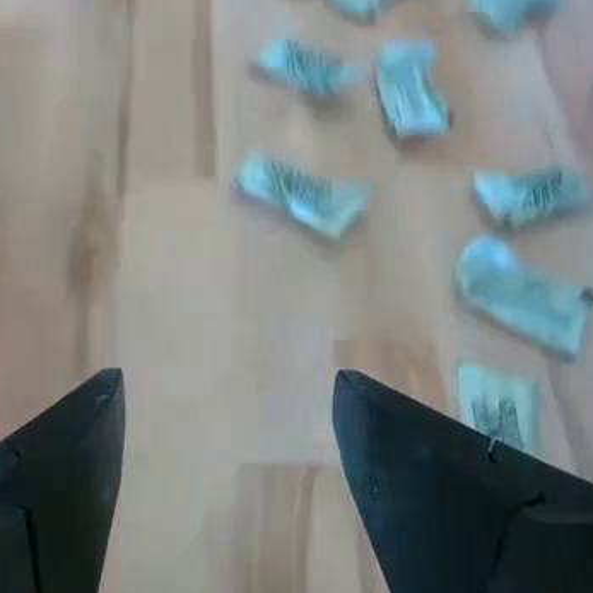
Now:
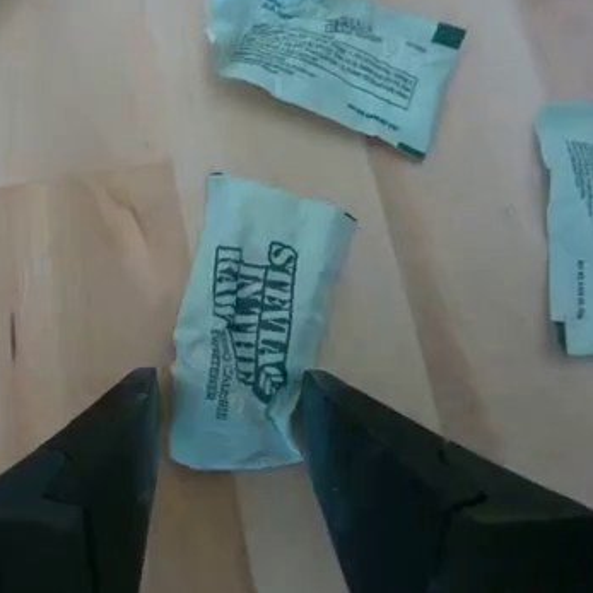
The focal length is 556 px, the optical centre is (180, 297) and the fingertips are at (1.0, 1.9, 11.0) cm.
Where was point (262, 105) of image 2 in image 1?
[487, 321]
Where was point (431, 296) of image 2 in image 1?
[582, 440]
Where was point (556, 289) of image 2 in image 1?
out of view
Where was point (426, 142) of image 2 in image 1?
[577, 354]
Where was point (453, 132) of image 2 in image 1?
[592, 350]
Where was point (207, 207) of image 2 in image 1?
[459, 378]
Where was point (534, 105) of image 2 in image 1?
out of view
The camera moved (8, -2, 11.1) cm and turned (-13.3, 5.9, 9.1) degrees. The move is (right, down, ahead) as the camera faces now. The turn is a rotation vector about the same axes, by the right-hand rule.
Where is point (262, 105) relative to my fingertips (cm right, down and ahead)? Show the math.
Same point in image 1: (487, 321)
Lens distortion: small
Without the rotation = (487, 321) rotated by (13.3, -5.9, -9.1) degrees = (413, 149)
Parallax in x = 413 − 262 = 151 px
Pixels from centre = 413 − 180 = 233 px
Depth = (focal length × move right − pixels from centre × move ahead) / parallax = (556 × 8 − 233 × 11.1) / 151 = (4448 − 2586.3) / 151 = 1861.7 / 151 = 12.3 cm
Right of the camera = (x − centre x) × depth / focal length = (262 − 180) × 12.3 / 556 = 1.8 cm
Down from the camera = (y − centre y) × depth / focal length = (105 − 297) × 12.3 / 556 = -4.2 cm
From the fingertips = (right, down, depth) − fingertips = (1.8, -4.2, 12.3) − (1.0, 1.9, 11.0) = (0.8, -6.1, 1.3) cm
Between the fingers? no
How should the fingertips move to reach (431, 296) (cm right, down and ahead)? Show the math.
Same point in image 1: (582, 440)
Lens distortion: too large to triangulate
Estimated depth ≈ 11.6 cm
Right of the camera = (x − centre x) × depth / focal length = (431 − 180) × 11.6 / 556 = 5.2 cm
Down from the camera = (y − centre y) × depth / focal length = (296 − 297) × 11.6 / 556 = 0.0 cm
From the fingertips = (right, down, depth) − fingertips = (5.2, 0.0, 11.6) − (1.0, 1.9, 11.0) = (4.2, -1.9, 0.6) cm
Between the fingers? maybe
